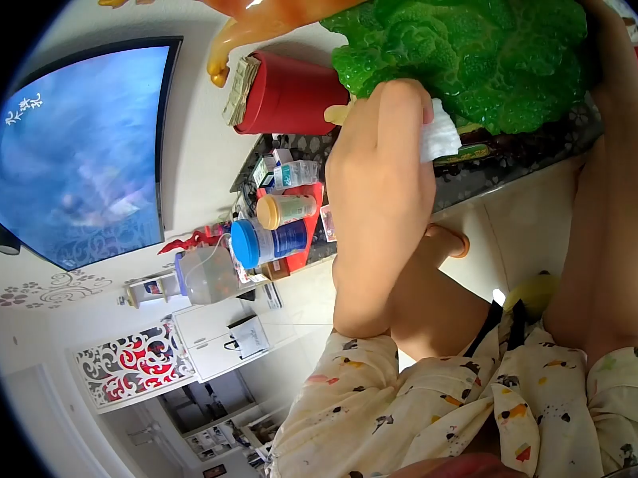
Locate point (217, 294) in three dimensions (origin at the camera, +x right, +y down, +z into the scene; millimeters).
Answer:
(-583, 307, 1283)

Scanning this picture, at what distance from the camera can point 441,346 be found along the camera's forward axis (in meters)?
0.356

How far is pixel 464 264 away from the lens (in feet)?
2.189

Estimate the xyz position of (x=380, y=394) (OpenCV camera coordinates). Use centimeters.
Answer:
(6.8, 18.7, 24.4)

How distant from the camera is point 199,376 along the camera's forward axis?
198.3cm

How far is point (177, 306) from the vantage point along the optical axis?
2.049 metres

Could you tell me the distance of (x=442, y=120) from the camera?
0.121m

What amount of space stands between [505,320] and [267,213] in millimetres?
553

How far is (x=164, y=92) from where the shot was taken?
12.53 inches

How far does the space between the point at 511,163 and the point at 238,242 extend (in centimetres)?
59.8

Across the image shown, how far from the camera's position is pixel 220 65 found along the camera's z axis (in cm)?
14.4

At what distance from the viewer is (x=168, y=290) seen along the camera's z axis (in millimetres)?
2008

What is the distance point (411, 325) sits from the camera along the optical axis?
1.240ft

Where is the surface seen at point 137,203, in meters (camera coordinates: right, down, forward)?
(-0.640, -0.129, 0.675)
